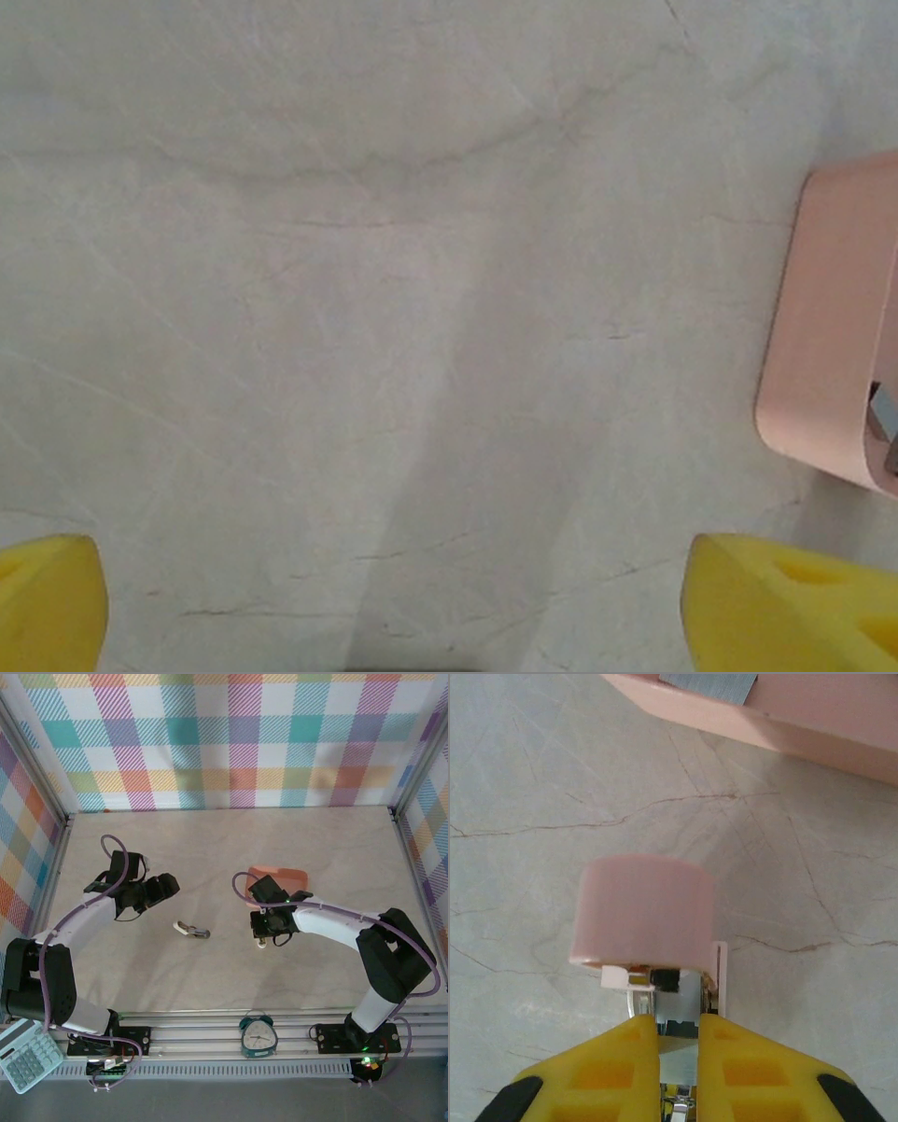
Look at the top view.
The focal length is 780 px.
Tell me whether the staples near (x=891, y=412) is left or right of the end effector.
right
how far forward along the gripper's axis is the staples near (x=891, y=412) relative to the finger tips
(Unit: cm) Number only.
20.8
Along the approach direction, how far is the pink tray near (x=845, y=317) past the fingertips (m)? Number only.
0.171
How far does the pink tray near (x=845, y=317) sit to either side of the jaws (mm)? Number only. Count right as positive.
161
